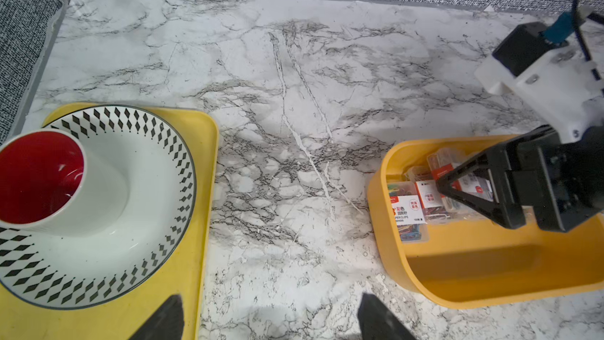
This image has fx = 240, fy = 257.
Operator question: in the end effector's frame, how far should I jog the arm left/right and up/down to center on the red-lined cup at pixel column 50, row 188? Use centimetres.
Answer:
left: 22.2 cm, then down: 3.9 cm
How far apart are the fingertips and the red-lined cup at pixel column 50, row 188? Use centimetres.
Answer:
approx. 27.0 cm
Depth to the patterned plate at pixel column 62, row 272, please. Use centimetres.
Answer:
approx. 24.1 cm
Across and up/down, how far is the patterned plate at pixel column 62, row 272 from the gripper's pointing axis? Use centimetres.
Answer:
left: 20.5 cm, then down: 10.6 cm
